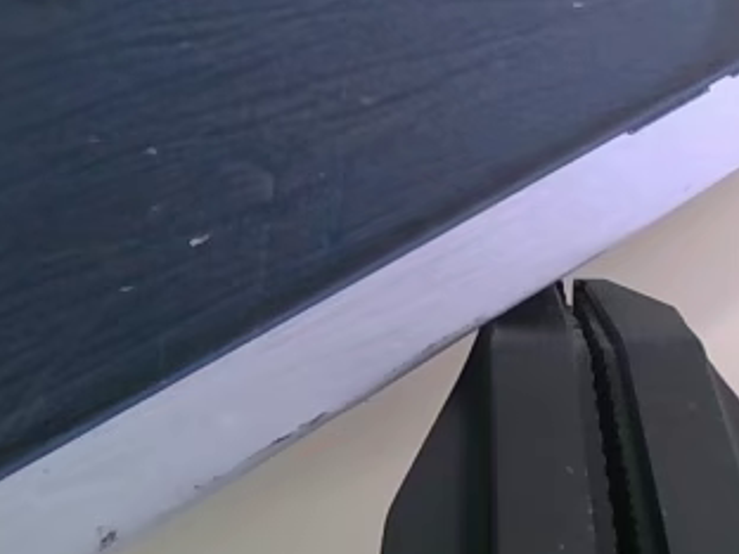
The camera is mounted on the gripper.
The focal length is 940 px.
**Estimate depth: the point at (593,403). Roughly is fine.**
8 centimetres.

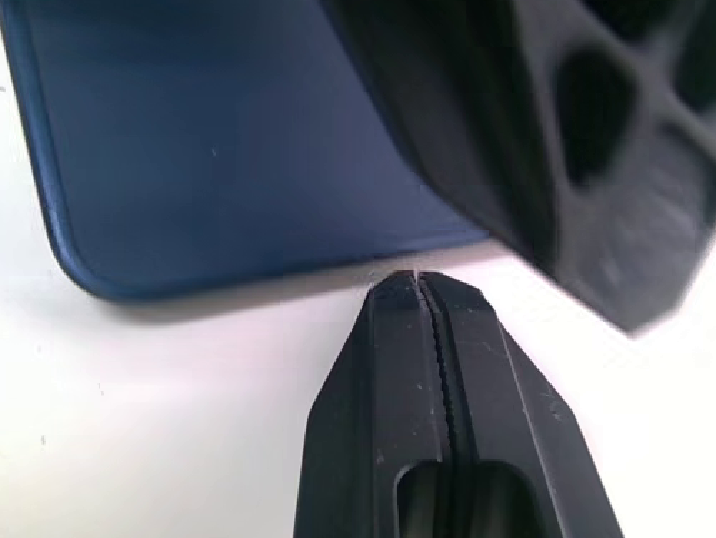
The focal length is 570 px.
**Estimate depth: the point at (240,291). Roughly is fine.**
10 centimetres.

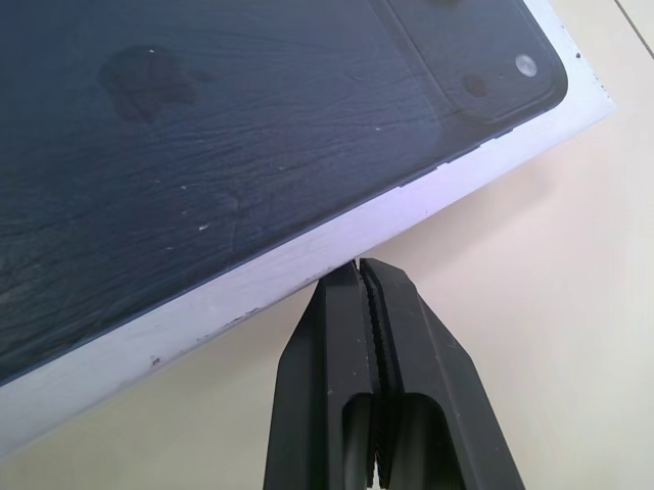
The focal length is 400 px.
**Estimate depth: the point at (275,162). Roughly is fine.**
9 centimetres.

